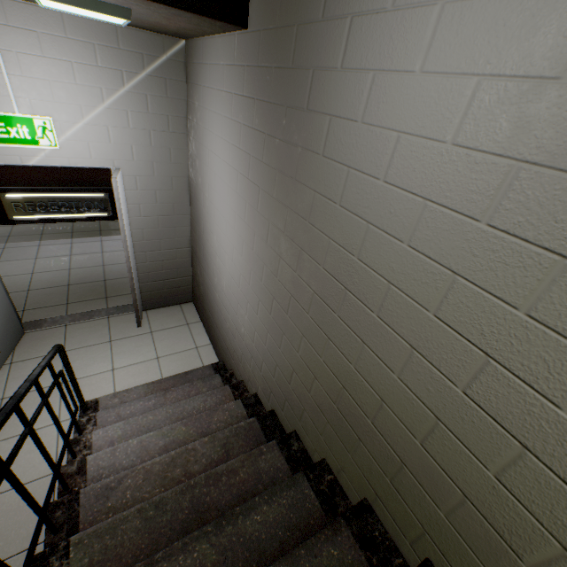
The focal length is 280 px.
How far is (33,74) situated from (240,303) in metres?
2.71

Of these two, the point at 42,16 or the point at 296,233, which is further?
the point at 42,16

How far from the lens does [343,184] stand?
1254mm

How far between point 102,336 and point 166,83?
10.4 feet

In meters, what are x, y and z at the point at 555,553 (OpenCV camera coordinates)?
(0.74, 0.74, 0.78)

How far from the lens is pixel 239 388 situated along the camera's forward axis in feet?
9.46

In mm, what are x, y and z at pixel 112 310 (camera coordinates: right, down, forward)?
(-2552, 404, 4242)

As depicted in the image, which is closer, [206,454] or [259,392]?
[206,454]

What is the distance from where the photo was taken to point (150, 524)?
59.8 inches

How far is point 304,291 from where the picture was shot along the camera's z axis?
5.48 feet

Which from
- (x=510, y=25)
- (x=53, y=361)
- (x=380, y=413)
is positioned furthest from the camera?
(x=53, y=361)

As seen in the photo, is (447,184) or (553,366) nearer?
(553,366)

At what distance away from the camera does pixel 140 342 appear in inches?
151

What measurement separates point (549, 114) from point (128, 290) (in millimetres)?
5164

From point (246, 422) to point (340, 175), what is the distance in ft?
6.36

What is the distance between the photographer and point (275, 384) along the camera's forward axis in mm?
2266

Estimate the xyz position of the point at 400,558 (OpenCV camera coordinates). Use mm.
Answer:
(534, 1252, 1290)

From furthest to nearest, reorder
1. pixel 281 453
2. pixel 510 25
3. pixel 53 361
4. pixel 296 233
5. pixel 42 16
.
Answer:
pixel 53 361
pixel 42 16
pixel 281 453
pixel 296 233
pixel 510 25

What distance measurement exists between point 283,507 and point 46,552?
1164 millimetres

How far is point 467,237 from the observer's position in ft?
2.77

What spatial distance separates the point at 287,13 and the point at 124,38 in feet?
7.12

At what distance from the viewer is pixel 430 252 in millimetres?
952

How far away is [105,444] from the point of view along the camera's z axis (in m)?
2.28
